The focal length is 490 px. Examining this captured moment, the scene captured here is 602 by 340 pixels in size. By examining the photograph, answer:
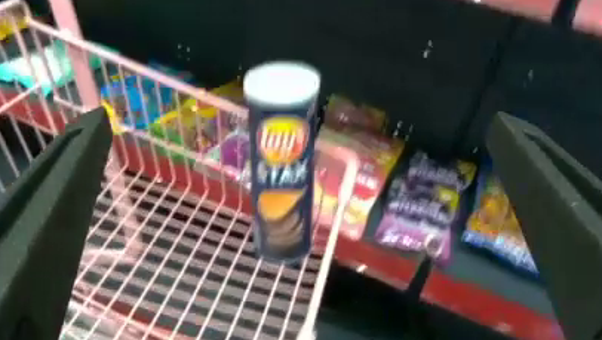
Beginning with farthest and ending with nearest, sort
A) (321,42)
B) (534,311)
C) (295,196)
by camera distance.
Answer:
(321,42) > (534,311) > (295,196)

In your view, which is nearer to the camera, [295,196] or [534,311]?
[295,196]

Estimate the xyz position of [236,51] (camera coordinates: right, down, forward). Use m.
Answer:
(-0.127, -0.235, 0.944)

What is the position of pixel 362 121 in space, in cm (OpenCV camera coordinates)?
(11.7, -9.3, 93.4)

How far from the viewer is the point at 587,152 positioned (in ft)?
2.753

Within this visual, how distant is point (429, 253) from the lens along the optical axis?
70.6cm

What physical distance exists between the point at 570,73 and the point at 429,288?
40.4cm

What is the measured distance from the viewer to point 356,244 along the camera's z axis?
2.354 feet

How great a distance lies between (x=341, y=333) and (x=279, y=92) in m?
0.754

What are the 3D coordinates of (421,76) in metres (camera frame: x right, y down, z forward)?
(0.211, -0.163, 0.855)

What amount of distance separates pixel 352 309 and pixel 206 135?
526 millimetres

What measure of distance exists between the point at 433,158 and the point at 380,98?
0.144 meters

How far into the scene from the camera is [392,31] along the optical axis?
82.7 centimetres

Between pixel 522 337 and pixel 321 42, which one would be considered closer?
pixel 522 337

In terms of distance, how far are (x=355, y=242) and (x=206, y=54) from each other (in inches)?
19.74

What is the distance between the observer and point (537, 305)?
69.1 cm

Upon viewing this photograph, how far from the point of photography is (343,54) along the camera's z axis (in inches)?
34.52

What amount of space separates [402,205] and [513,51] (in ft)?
0.992

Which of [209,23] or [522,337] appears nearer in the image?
[522,337]

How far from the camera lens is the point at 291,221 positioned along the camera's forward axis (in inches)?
19.50

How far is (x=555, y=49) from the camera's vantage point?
76.2 centimetres

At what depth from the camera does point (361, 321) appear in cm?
107.0

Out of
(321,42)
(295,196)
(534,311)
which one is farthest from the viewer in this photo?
(321,42)
